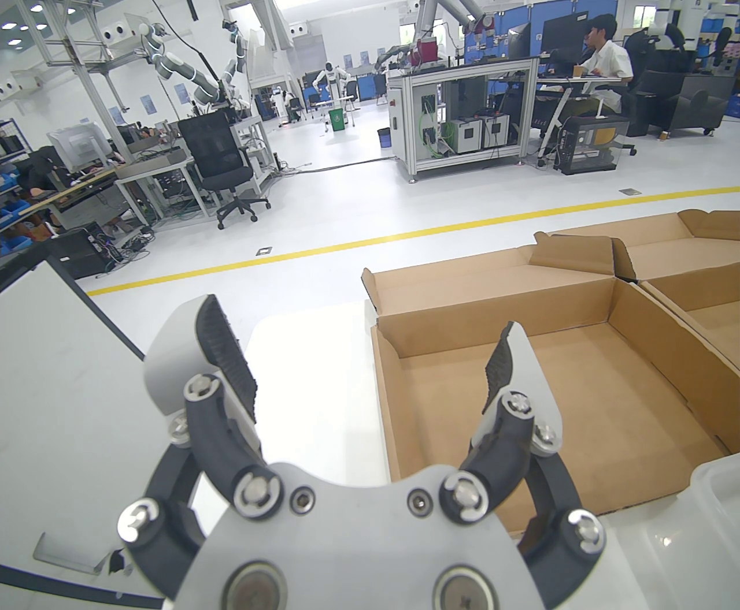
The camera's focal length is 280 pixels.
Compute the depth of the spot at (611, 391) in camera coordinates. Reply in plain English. The camera is 286 mm from the spot at (611, 391).
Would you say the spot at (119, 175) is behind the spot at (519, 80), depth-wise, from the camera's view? Yep.
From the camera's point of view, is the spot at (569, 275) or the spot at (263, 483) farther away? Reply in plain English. The more distant is the spot at (569, 275).
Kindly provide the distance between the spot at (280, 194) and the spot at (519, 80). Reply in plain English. Just about 2748 mm.
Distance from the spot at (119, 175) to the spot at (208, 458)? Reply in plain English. I get 4271 mm.
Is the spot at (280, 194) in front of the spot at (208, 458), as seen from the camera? Nope.
